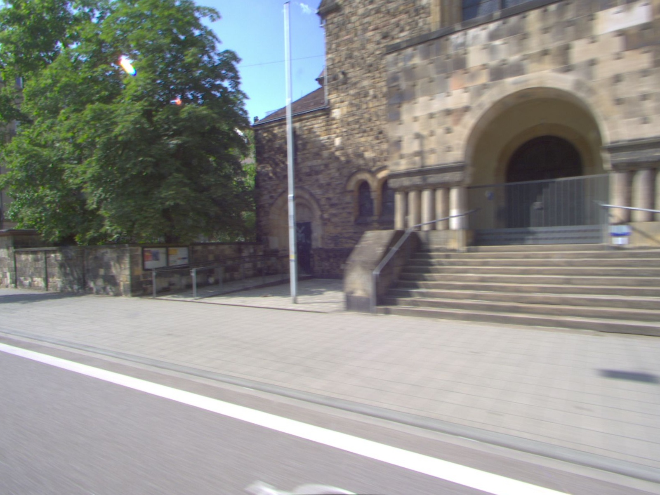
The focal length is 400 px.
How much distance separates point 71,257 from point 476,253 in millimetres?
14898

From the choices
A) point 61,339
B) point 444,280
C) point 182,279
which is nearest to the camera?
point 61,339

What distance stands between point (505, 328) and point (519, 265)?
8.18 ft

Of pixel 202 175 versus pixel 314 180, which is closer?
pixel 202 175

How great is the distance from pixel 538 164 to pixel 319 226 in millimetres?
8550

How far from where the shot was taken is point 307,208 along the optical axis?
59.9ft

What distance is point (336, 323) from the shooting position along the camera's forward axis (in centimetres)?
805

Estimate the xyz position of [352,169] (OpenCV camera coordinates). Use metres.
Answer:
(0.90, -3.03, 16.42)

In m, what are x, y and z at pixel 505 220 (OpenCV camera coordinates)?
(4.69, -0.70, 10.79)

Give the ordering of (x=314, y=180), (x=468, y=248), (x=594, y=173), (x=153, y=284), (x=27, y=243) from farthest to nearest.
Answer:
1. (x=27, y=243)
2. (x=314, y=180)
3. (x=153, y=284)
4. (x=594, y=173)
5. (x=468, y=248)

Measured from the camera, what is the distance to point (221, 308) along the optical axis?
10.4 metres

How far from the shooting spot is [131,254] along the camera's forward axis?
1365 cm

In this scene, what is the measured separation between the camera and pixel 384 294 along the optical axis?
943 centimetres

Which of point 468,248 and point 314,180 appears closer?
point 468,248

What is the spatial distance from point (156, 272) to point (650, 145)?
14.0m

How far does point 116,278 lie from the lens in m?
14.2

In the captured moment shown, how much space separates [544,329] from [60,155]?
16502 mm

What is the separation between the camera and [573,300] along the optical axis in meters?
7.43

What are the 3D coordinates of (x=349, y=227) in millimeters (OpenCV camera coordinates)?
(804, -766, 16548)

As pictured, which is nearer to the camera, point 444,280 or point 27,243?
point 444,280

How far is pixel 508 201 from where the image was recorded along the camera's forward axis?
12772 mm

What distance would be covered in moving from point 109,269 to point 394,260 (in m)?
10.4

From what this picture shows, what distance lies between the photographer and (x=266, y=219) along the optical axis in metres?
19.0
